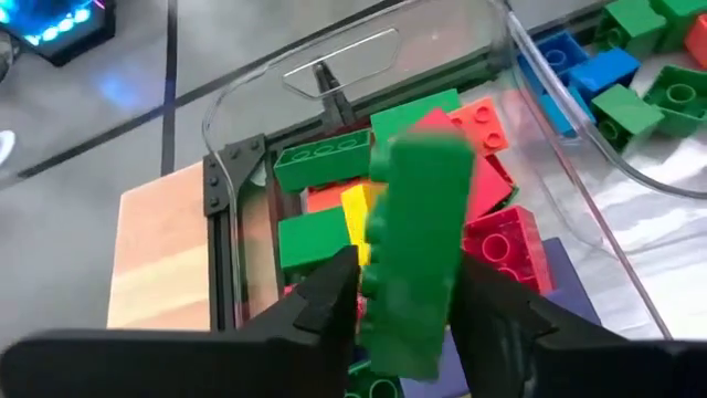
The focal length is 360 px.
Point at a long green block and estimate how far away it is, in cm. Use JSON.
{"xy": [418, 243], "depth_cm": 8.0}
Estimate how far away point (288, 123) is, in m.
0.31
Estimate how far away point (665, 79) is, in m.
0.22
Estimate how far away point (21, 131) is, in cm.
228.1
